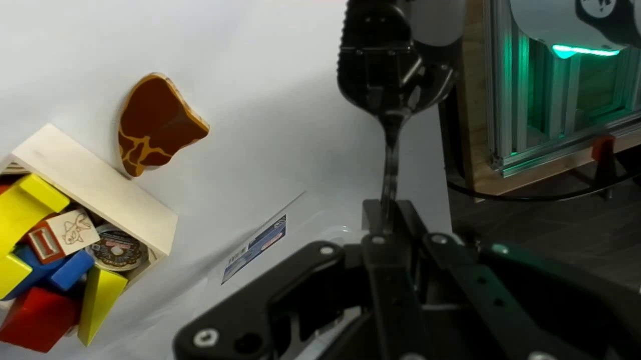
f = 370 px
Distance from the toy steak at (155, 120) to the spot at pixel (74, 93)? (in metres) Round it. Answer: Roughly 0.06 m
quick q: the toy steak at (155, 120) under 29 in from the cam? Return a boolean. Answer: True
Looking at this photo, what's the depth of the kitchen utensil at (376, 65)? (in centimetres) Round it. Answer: Roughly 15 cm
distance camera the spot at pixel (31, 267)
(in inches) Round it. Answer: Roughly 11 in
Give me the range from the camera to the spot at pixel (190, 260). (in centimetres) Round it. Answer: Roughly 39 cm
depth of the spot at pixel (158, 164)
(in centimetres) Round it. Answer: Roughly 33 cm
